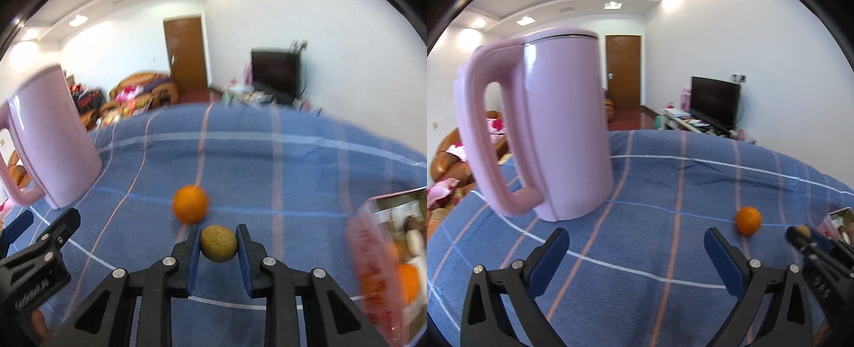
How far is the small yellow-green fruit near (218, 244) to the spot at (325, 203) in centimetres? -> Roughly 13.7 cm.
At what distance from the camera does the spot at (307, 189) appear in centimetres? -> Roughly 17.1 cm.
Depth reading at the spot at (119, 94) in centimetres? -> Roughly 266.1 cm.
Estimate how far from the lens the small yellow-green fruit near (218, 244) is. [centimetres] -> Roughly 9.9 cm.
